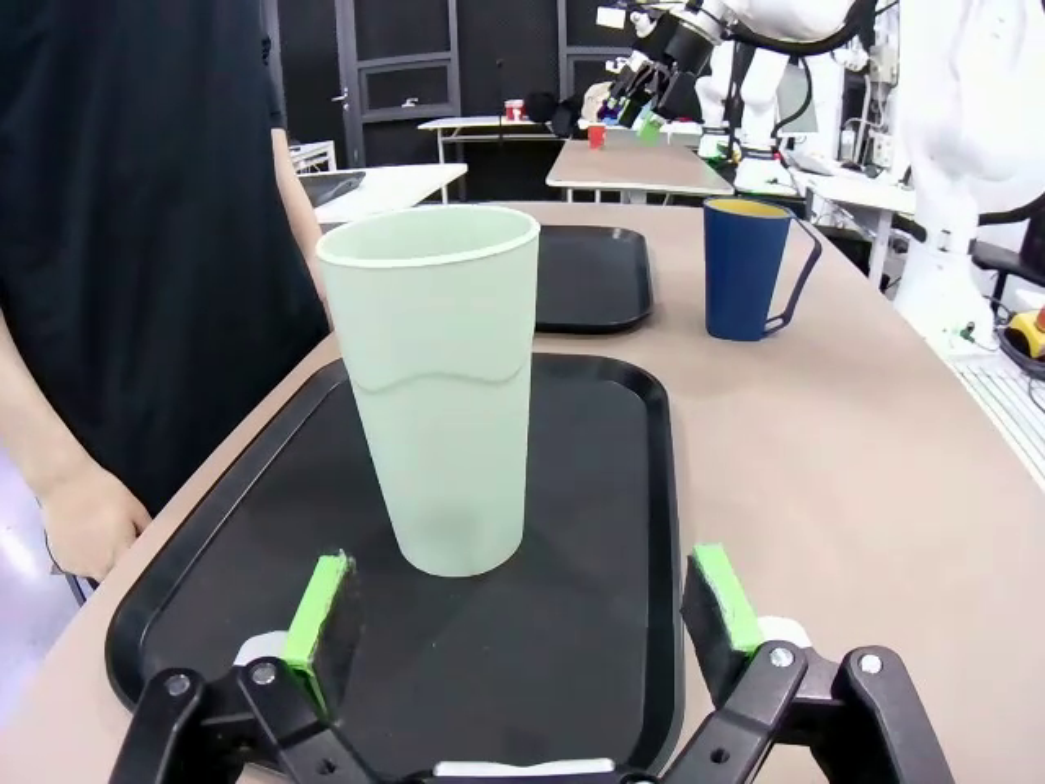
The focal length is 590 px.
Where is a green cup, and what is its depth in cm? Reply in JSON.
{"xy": [430, 285], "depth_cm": 18.7}
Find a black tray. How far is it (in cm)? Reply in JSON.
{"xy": [539, 660], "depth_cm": 23.4}
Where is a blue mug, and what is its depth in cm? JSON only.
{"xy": [745, 232], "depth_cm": 44.5}
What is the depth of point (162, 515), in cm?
31.0
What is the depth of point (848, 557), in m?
0.276
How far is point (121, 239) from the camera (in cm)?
35.1
